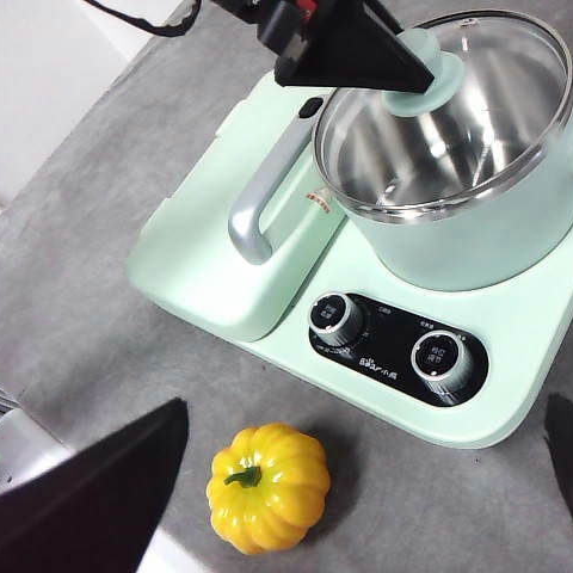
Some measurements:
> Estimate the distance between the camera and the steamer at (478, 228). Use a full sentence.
The range from the camera to the steamer at (478, 228) is 29.8 centimeters.
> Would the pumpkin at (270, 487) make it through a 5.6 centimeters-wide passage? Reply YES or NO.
NO.
